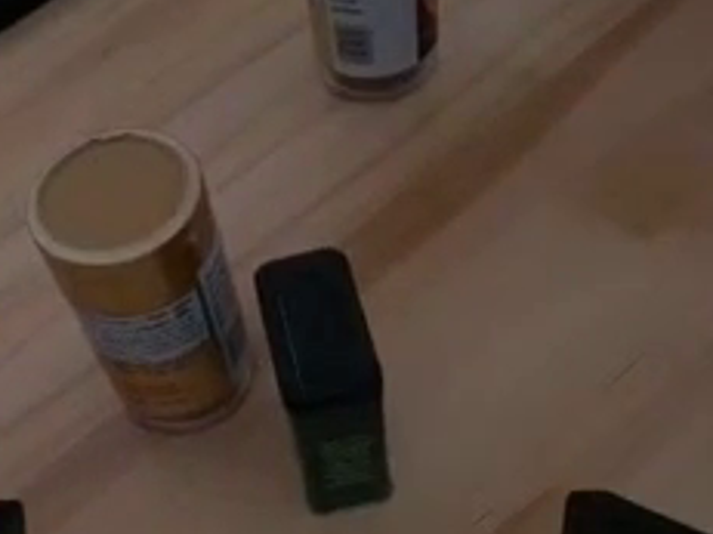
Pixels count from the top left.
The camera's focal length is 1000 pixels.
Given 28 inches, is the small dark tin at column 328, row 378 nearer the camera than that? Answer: Yes
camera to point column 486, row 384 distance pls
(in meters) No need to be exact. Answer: Close to 0.39 meters.
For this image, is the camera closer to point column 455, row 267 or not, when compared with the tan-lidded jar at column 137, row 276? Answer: No
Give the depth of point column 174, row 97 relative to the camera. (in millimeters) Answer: Close to 507 millimeters.
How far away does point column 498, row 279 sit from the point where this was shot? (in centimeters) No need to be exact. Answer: About 42 centimeters from the camera.
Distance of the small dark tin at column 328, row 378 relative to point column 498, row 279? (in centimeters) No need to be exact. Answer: My estimate is 14 centimeters.
